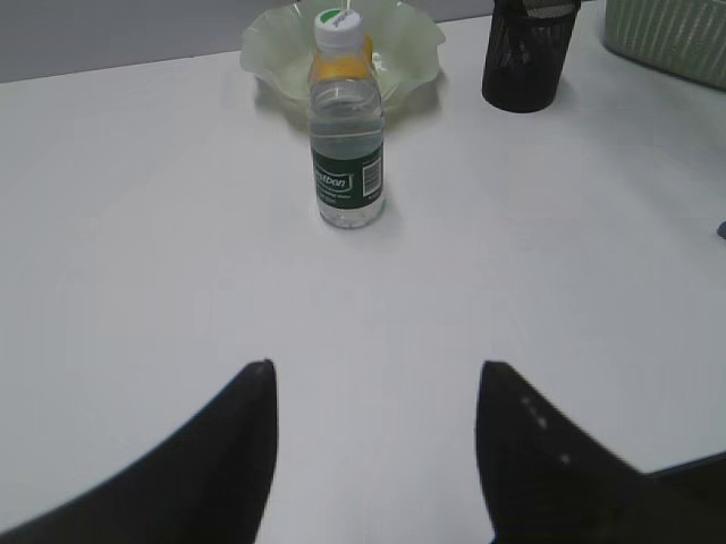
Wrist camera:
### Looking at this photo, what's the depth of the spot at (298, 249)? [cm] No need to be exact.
~46cm.

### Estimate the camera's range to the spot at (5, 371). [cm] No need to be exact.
~39cm.

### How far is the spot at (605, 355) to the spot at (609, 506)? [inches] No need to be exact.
~14in.

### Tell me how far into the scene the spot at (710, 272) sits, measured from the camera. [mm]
~441mm.

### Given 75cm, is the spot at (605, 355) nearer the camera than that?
Yes.

